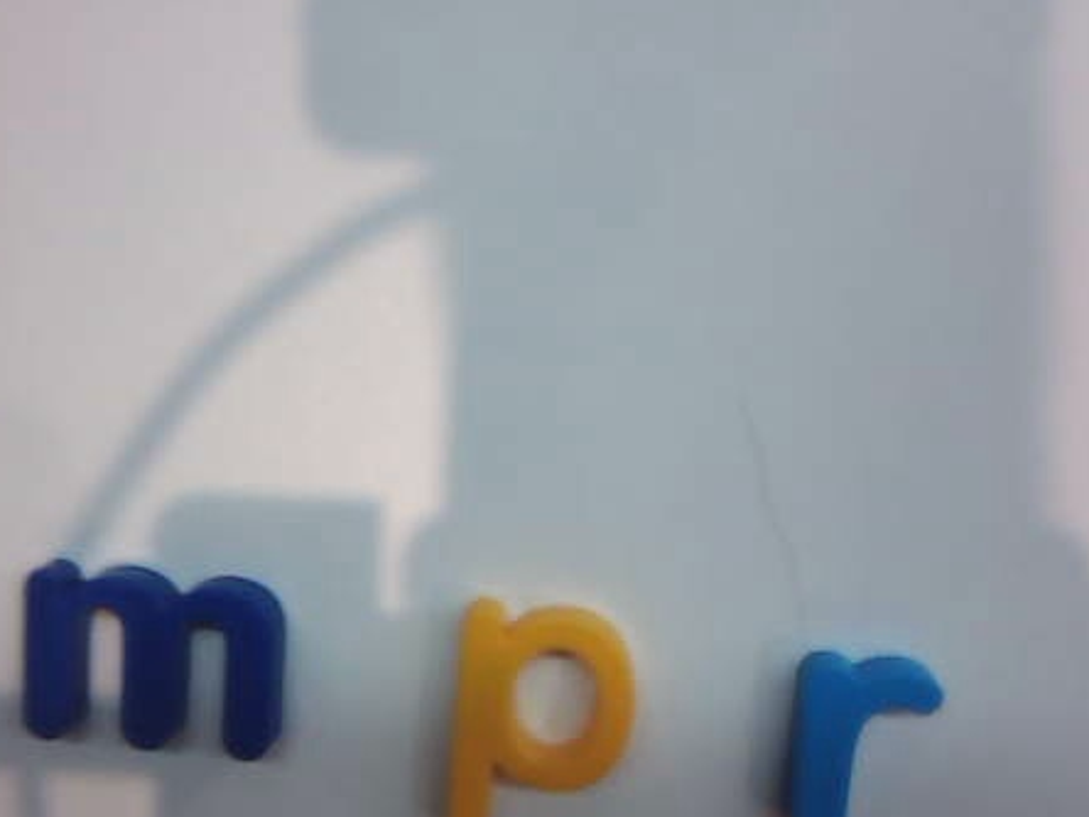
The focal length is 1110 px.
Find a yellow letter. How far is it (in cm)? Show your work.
Position in the image: (491, 739)
Opposite edges: (457, 719), (628, 733)
Size in pixels = √((628 − 457)² + (733 − 719)²) = 172 px
Physical size ≈ 2.2 cm
Depth = focal length × physical size ÷ size in pixels = 1110 × 2.2 ÷ 172 = 14.2 cm
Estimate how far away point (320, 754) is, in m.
0.15
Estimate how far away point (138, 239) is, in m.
0.14
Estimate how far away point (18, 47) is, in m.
0.14
